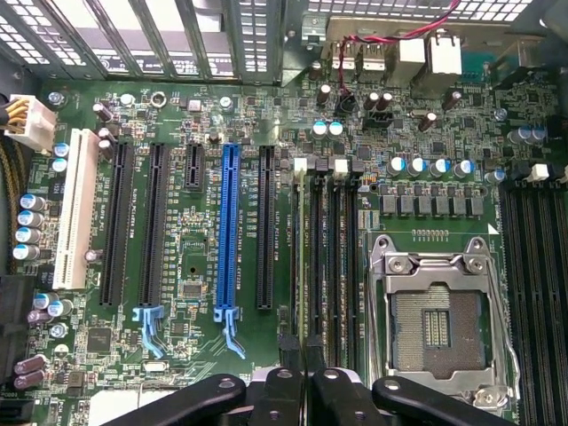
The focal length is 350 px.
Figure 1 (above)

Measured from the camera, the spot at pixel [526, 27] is 19.0 centimetres away.
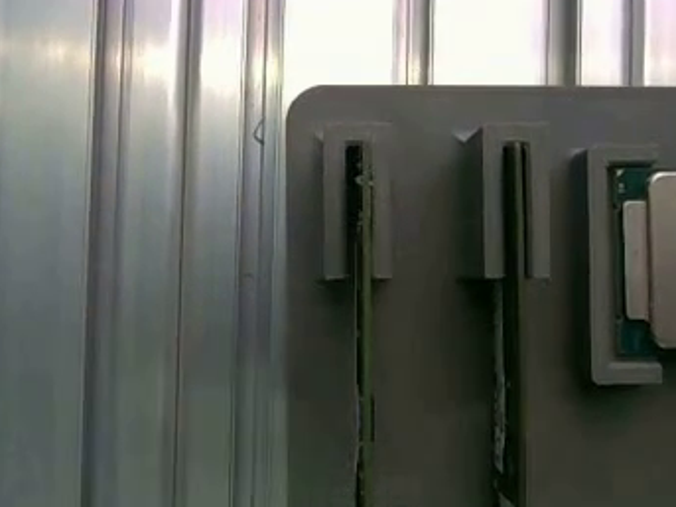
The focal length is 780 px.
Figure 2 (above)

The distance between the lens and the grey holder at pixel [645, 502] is 19.8 centimetres.
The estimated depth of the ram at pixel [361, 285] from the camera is 17.7 centimetres.
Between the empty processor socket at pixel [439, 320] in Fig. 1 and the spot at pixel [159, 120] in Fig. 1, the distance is 20.0 centimetres.
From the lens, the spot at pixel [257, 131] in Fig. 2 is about 20.6 centimetres away.
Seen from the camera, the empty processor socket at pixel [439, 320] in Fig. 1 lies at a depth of 19.4 centimetres.
